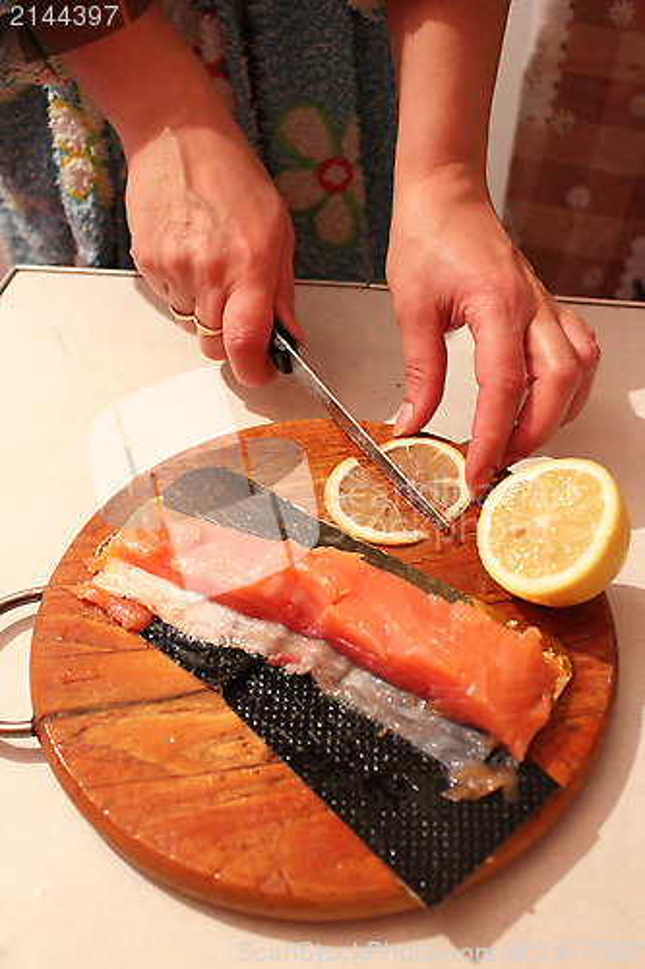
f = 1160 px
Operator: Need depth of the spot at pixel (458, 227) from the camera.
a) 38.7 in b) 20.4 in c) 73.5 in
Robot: b
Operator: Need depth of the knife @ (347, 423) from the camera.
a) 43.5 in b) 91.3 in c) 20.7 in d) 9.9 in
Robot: c
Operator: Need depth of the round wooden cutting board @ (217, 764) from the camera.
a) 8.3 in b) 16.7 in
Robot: b
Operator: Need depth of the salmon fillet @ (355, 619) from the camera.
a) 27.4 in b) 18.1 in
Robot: b
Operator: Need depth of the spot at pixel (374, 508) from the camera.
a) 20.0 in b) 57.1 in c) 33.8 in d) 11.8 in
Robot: a
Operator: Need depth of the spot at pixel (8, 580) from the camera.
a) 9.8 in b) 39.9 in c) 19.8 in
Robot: c
